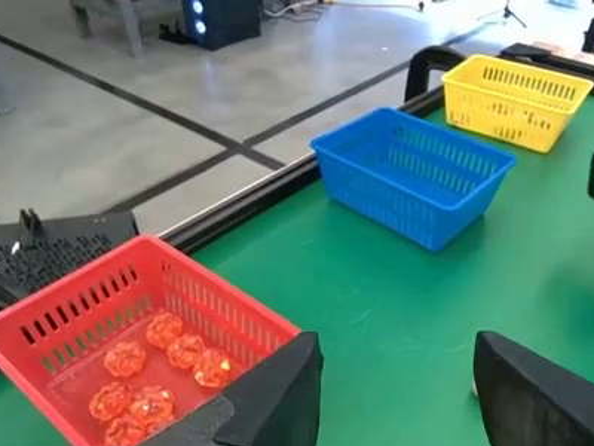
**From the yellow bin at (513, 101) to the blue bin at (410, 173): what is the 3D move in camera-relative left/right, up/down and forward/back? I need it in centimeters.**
11.8cm to the left, 8.6cm down, 2.8cm back

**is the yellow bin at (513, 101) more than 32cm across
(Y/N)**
N

